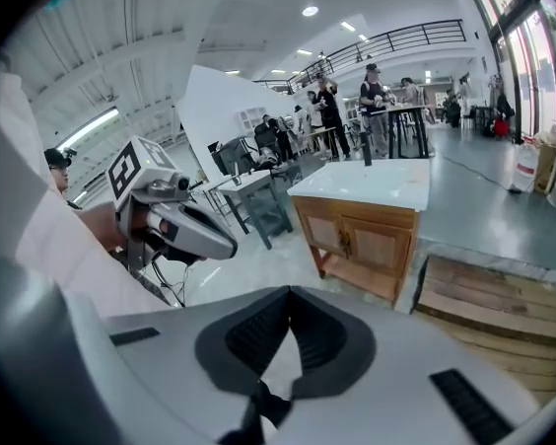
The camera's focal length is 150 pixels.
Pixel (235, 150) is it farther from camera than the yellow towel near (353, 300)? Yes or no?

Not in view

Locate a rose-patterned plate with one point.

Not visible

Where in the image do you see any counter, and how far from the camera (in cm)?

(365, 182), 53.7 centimetres

